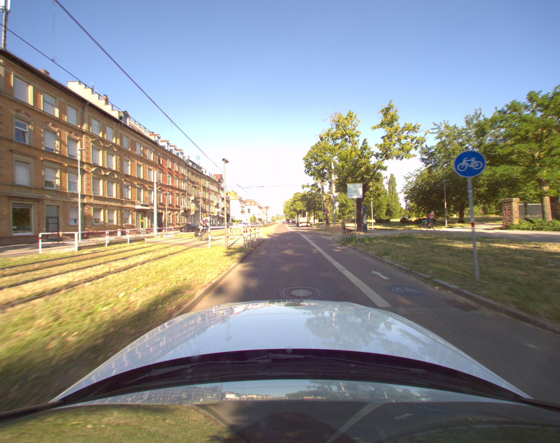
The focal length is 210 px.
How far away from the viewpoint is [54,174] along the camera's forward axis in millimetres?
22268

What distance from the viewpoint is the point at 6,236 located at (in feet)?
59.9

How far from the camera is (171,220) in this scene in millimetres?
44294

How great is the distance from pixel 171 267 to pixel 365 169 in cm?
1799

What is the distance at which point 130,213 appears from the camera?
3265 centimetres

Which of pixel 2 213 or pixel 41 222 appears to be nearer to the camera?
pixel 2 213

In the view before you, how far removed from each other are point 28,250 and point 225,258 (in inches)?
721

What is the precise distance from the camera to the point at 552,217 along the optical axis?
16.7m

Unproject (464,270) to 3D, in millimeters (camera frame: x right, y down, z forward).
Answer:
(4792, 1250, 5516)

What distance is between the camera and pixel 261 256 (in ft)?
30.8

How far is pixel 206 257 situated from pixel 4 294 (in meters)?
4.72

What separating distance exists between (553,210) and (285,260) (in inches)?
912

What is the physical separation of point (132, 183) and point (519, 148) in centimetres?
4250

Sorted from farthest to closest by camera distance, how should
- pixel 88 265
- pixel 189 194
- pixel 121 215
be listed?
pixel 189 194
pixel 121 215
pixel 88 265

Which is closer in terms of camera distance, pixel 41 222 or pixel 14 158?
pixel 14 158

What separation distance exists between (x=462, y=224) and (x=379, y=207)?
21922 millimetres

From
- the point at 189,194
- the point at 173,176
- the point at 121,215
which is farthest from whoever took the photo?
the point at 189,194

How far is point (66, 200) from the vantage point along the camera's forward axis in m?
23.2

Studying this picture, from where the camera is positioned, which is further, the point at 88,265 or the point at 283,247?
the point at 283,247

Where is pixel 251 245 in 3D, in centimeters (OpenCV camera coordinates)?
(-151, 124, 1139)

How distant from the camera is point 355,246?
11594mm

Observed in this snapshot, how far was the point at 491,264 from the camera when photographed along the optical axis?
5.87 meters

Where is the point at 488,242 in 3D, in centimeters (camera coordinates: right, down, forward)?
(977, 97, 992)
